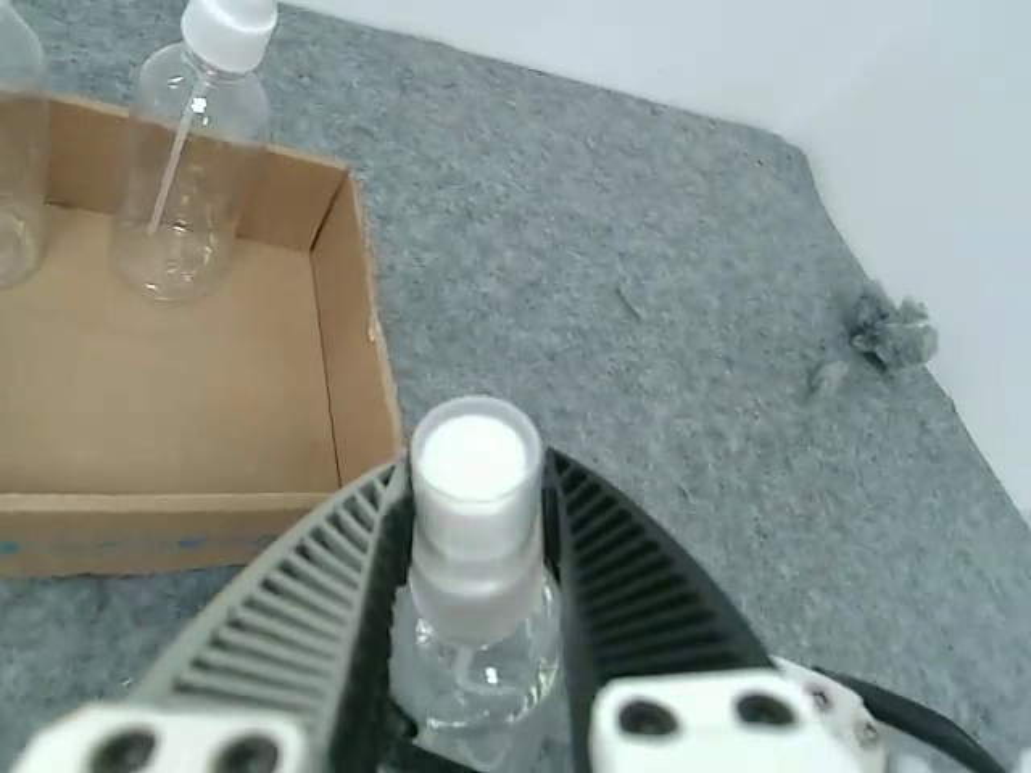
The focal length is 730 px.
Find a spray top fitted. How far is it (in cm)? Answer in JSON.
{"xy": [227, 33], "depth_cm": 20.6}
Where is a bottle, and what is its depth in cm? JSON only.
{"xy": [198, 119], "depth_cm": 23.4}
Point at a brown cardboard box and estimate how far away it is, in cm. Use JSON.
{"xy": [173, 434], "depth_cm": 26.5}
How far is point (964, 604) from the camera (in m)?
0.469
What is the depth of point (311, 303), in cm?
32.6
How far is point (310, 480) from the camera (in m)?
0.283
